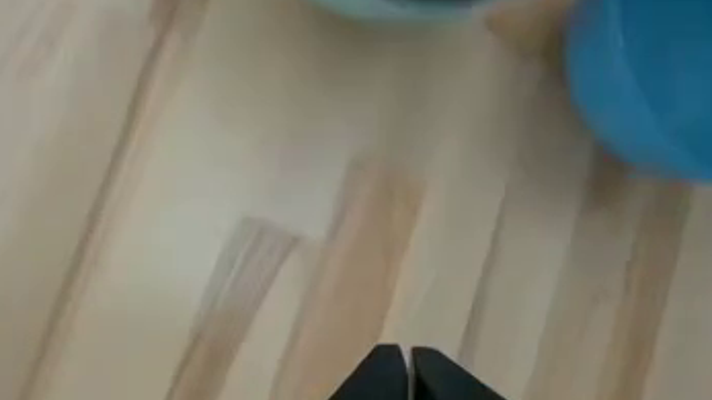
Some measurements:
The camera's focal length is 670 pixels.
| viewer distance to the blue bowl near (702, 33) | 39.8 centimeters |
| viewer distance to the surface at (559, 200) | 36.8 centimeters |
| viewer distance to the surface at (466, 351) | 33.6 centimeters |
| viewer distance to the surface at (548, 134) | 37.1 centimeters |
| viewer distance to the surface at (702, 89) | 39.4 centimeters |
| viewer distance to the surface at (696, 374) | 39.0 centimeters |
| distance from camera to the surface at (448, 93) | 35.0 centimeters |
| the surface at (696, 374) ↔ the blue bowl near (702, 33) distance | 20.1 centimeters |
